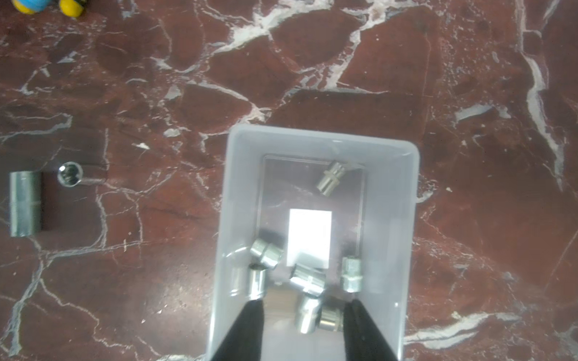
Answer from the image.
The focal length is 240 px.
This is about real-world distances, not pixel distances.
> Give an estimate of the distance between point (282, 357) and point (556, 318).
~24.0 centimeters
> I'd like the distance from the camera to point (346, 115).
That's 20.9 centimeters.
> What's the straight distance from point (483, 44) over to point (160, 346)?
Estimated: 37.0 centimeters.
